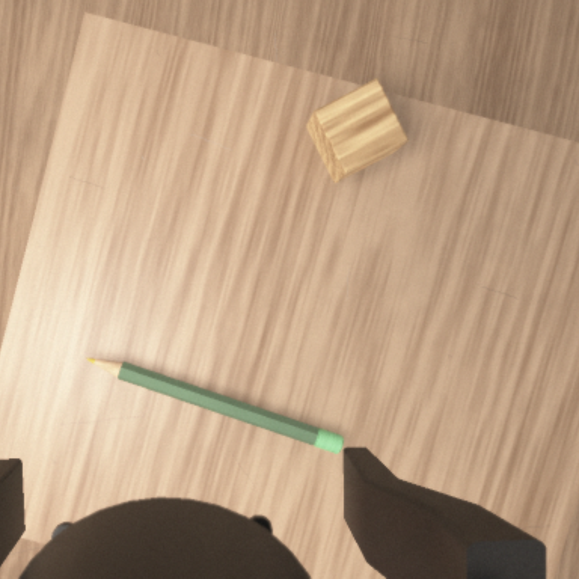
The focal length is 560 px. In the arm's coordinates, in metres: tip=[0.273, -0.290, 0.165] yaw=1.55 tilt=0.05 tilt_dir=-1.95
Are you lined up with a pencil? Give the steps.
Pencil: pixel (222, 404)
Where the gripper would land: (209, 387)
Gap right in the image ~ 0.007 m
Gap up in the image ~ -0.008 m
Image right, in the arm's axes = (cos(yaw), sin(yaw)) = (cos(1.55), sin(1.55)) = (0.021, 1.000)
Image up, in the arm's axes = (-sin(yaw), cos(yaw)) = (-1.000, 0.021)
Move = gap right * image right + gap up * image up = 0.007 * (0.021, 1.000) + (-0.008) * (-1.000, 0.021) = (0.008, 0.007) m
Target = tip + move = (0.273, -0.290) + (0.008, 0.007) = (0.281, -0.283) m
Distance to move = sqrt(0.008**2 + 0.007**2) = 0.011 m
Lined up (within 0.02 m)? 0.011 < 0.02, so yes
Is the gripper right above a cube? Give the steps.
Cube: pixel (356, 130)
Where the gripper would land: (209, 387)
Gap right in the image ~ 0.075 m
Gap up in the image ~ 0.131 m
Image right, in the arm's axes = (cos(yaw), sin(yaw)) = (cos(1.55), sin(1.55)) = (0.021, 1.000)
Image up, in the arm's axes = (-sin(yaw), cos(yaw)) = (-1.000, 0.021)
Move = gap right * image right + gap up * image up = 0.075 * (0.021, 1.000) + 0.131 * (-1.000, 0.021) = (-0.129, 0.078) m
Target = tip + move = (0.273, -0.290) + (-0.129, 0.078) = (0.144, -0.212) m
Distance to move = sqrt((-0.129)**2 + 0.078**2) = 0.151 m
Lined up (within 0.02 m)? 0.151 >= 0.02, so no
